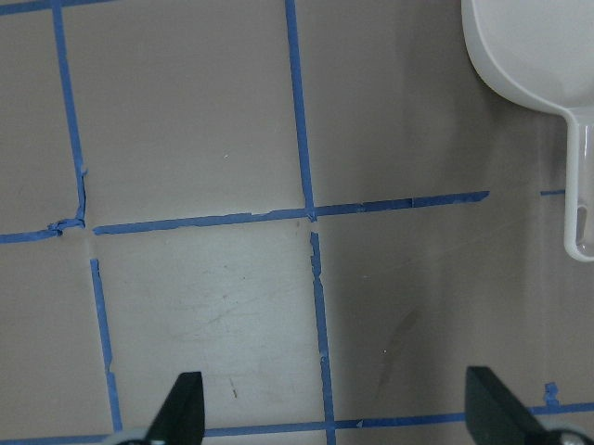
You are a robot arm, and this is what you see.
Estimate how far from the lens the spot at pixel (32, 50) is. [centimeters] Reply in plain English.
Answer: The spot at pixel (32, 50) sits 44.5 cm from the camera.
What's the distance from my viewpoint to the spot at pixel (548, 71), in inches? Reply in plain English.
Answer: From where the picture was taken, the spot at pixel (548, 71) is about 16.8 in away.
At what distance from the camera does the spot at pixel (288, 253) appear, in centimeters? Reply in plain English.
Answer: The estimated depth of the spot at pixel (288, 253) from the camera is 45.9 cm.
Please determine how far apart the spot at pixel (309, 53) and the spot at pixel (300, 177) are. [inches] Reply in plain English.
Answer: The 3D distance between the spot at pixel (309, 53) and the spot at pixel (300, 177) comes to 4.9 in.
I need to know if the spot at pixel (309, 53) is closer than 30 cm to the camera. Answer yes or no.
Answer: No.
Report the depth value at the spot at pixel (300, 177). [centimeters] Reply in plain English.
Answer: From where the picture was taken, the spot at pixel (300, 177) is about 44.9 cm away.
